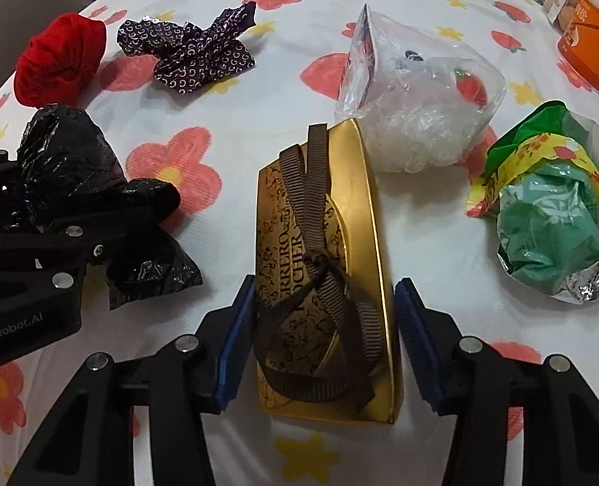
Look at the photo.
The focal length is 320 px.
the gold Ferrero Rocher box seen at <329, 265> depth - 8.9 cm
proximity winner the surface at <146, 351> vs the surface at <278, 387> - the surface at <278, 387>
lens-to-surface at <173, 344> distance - 7.9 cm
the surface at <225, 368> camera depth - 7.5 cm
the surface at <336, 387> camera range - 8.5 cm
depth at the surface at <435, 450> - 9.6 cm
